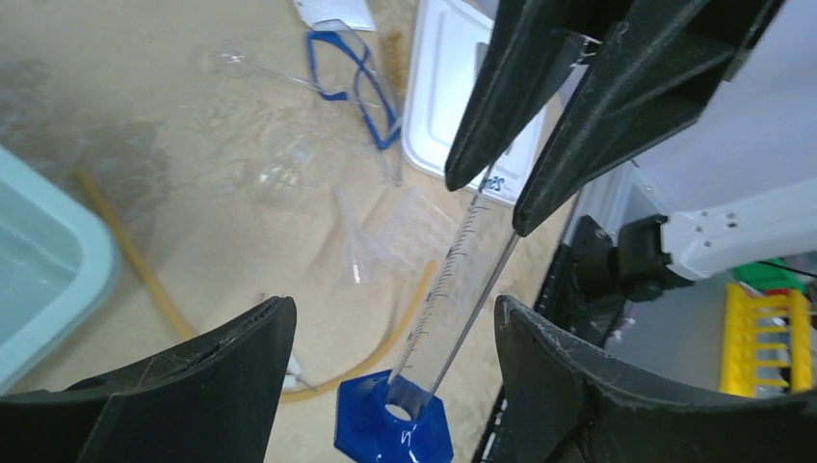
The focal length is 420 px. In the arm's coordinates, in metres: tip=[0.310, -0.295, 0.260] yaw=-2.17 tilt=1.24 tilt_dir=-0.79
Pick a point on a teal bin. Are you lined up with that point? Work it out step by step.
Teal bin: pixel (43, 226)
Spot straight below the gripper: (261, 354)
Error right in the picture ≈ -0.134 m
Error up in the picture ≈ 0.048 m
Picture right, in the arm's axes = (cos(yaw), sin(yaw)) = (cos(-2.17), sin(-2.17)) = (-0.564, -0.826)
Picture up, in the arm's axes = (-sin(yaw), cos(yaw)) = (0.826, -0.564)
Move = error right * picture right + error up * picture up = -0.134 * (-0.564, -0.826) + 0.048 * (0.826, -0.564) = (0.115, 0.084) m
New position = tip + move = (0.310, -0.295) + (0.115, 0.084) = (0.425, -0.211) m
Distance to move = sqrt(0.115^2 + 0.084^2) = 0.142 m
Lined up (within 0.02 m)? 0.142 >= 0.02, so no
